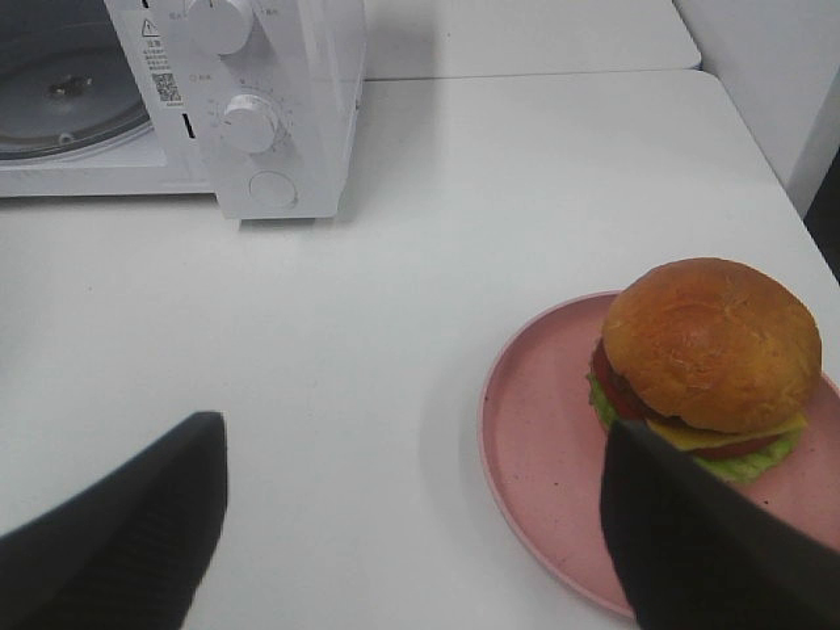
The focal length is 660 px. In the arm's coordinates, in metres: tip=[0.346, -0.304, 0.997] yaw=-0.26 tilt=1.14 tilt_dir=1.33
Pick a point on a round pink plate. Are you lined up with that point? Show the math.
Round pink plate: pixel (537, 435)
Going straight down, the gripper lands: below the picture
Offset right in the picture ≈ 0.064 m
Offset up in the picture ≈ 0.147 m
Picture right, in the arm's axes = (cos(yaw), sin(yaw)) = (cos(-0.26), sin(-0.26)) = (0.966, -0.257)
Picture up, in the arm's axes = (-sin(yaw), cos(yaw)) = (0.257, 0.966)
Move = offset right × picture right + offset up × picture up = 0.064 × (0.966, -0.257) + 0.147 × (0.257, 0.966) = (0.100, 0.126) m
Target = tip + move = (0.346, -0.304) + (0.100, 0.126) = (0.446, -0.178) m
Length of the move = √(0.100² + 0.126²) = 0.161 m
Lined up (within 0.02 m)? 0.161 ≥ 0.02, so no
